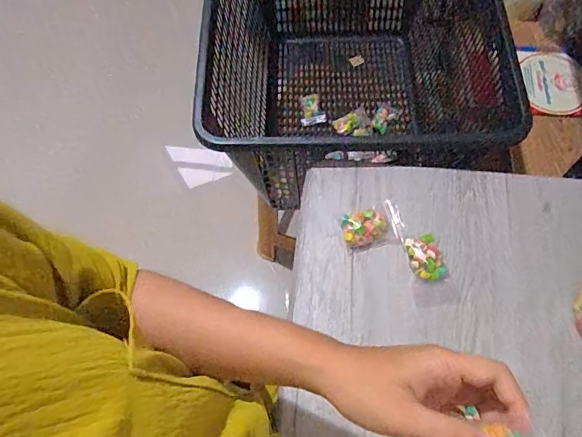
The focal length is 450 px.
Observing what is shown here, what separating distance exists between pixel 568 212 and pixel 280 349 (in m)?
0.409

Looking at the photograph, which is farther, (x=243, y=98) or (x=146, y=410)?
(x=243, y=98)

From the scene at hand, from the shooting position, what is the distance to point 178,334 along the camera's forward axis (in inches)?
12.31

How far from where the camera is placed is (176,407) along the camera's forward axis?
9.88 inches

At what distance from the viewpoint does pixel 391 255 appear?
0.502 meters

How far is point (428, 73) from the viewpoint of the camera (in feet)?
3.110

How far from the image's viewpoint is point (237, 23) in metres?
0.803

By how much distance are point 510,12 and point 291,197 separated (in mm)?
699

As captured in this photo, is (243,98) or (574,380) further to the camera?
(243,98)

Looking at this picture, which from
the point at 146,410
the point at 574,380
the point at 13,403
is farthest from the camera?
the point at 574,380

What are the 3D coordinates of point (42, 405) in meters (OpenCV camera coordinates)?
(-0.100, 0.076, 0.194)

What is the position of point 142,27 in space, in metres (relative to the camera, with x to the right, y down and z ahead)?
(-0.185, -0.240, 0.576)

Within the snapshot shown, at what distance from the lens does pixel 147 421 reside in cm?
22.5

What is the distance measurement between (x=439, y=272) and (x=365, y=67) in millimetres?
610

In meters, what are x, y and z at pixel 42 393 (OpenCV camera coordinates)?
(-0.101, 0.071, 0.196)

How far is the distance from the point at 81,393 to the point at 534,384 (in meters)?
0.415

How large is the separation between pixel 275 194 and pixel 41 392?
0.678m

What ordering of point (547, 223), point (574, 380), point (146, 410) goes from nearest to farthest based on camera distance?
1. point (146, 410)
2. point (574, 380)
3. point (547, 223)

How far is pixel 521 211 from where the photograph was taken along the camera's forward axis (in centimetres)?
52.1

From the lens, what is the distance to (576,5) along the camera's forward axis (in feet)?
3.060

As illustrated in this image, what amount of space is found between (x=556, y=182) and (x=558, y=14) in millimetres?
659

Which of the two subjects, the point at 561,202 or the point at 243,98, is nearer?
the point at 561,202

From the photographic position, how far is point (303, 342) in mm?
298
